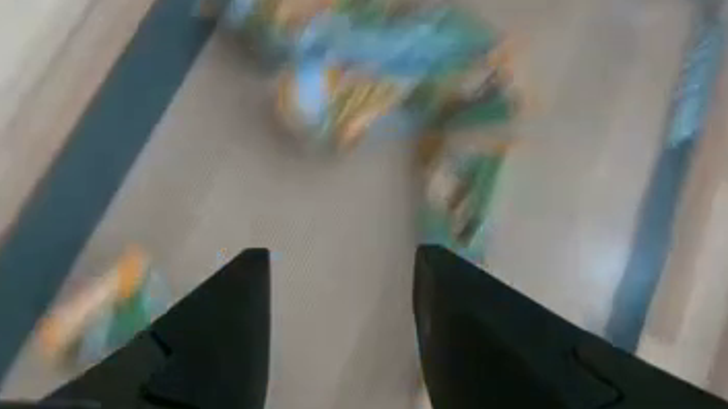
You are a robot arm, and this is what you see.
Query: How much distance lies between the point at (260, 350) and the point at (355, 60), point to point in cm? No need to be exact. Just the number.
Result: 20
Query: In this picture, how far from the camera is the point at (355, 60) in cm? No need to be exact. Just the number.
Result: 28
Query: Which one's nearer, the point at (260, 350) or the point at (151, 11)?
Result: point at (260, 350)
Query: Does the point at (21, 42) lie beyond 50 cm of the camera?
Result: No
Query: What distance is there between the point at (675, 315) and the point at (151, 11) in cm? No need to be exact. Just the number.
Result: 32
Query: the point at (149, 391) vs the point at (38, 358), which is further away
Result: point at (38, 358)
Query: What depth would a depth sensor at the camera report for the point at (675, 315) in cm? No need to be exact. Just the number.
Result: 39
Query: how far is it the point at (149, 391) to the point at (21, 42)
Answer in cm. No need to be exact. Just the number.
Result: 22
